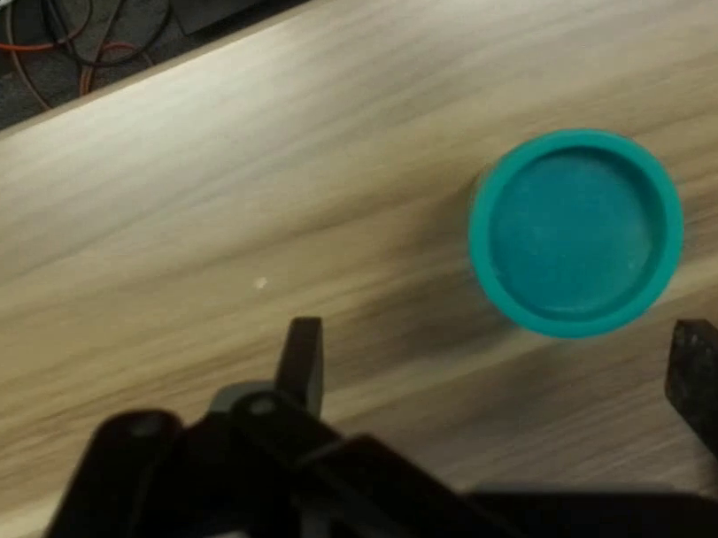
What does the teal-green lid measure across? I need it in centimetres. Number only.
Answer:
5.1
Range to the teal-green lid? I need it in centimetres. Number only.
Answer:
16.1
